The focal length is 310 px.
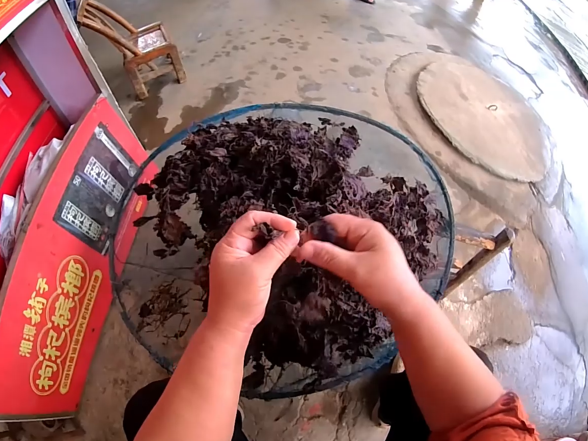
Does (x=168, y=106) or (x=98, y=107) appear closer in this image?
(x=98, y=107)

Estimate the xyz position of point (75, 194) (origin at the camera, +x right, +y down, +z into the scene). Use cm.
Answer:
(-57.0, -7.4, 67.5)

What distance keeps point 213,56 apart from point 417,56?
114.4 cm

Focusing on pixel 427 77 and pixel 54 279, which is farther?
pixel 427 77

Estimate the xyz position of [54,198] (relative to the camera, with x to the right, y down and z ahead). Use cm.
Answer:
(-57.9, -5.9, 59.6)

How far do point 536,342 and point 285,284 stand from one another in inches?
45.21

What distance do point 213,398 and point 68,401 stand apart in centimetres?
77.1

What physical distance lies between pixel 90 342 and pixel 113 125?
66.4 cm

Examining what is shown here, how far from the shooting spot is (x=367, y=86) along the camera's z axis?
1.358 m

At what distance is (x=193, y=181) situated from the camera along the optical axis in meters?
0.577

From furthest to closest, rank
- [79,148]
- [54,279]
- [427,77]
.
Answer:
[427,77], [79,148], [54,279]

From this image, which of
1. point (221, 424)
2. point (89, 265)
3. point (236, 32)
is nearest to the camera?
point (221, 424)

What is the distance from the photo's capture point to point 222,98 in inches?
49.86

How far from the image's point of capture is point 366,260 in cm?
30.1

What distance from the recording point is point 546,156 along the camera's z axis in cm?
127.5

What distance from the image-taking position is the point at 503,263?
1018mm

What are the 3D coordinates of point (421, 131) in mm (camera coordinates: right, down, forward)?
(557, -389, 1257)

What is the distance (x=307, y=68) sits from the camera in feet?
4.598

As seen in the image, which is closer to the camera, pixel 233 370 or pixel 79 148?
pixel 233 370

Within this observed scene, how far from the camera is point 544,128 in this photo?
1.407m

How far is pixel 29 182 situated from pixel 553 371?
1.978 metres

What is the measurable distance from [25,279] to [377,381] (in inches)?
37.83

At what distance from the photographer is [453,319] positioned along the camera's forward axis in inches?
35.46
